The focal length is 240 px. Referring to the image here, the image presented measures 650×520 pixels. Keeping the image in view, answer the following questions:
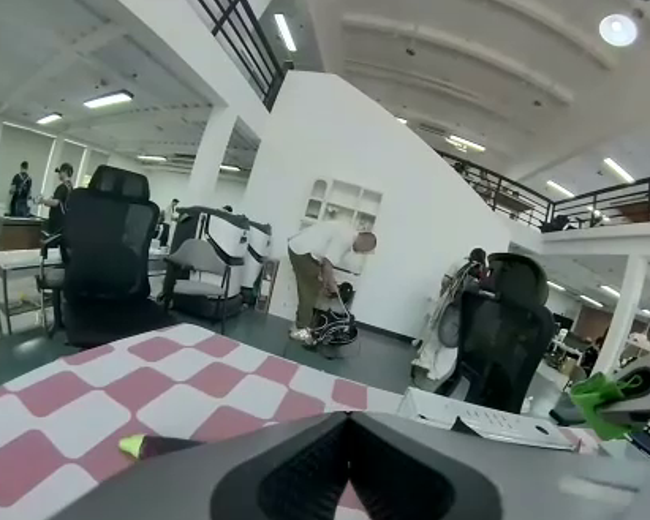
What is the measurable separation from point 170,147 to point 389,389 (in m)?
6.858

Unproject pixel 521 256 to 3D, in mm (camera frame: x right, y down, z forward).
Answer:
(664, -34, 664)

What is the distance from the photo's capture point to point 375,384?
1.829m

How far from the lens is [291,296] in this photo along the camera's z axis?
2891 millimetres

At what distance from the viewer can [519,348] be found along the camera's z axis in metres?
0.584

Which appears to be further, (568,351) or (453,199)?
(568,351)

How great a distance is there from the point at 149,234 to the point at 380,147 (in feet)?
9.775

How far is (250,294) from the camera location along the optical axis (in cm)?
290.0

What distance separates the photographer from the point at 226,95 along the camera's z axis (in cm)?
254.7

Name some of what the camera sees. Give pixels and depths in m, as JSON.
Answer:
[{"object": "stove", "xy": [498, 422], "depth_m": 0.207}]

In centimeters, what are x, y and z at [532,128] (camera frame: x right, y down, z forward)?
(563.0, -399.3, 501.0)

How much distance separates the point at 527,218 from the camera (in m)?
4.406

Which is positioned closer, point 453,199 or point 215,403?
point 215,403

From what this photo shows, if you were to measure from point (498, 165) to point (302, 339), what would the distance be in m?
8.494

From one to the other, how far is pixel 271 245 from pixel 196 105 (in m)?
2.501

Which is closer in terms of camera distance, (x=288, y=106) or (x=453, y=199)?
(x=453, y=199)

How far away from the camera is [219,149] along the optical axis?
2734 millimetres

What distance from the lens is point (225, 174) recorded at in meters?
5.803
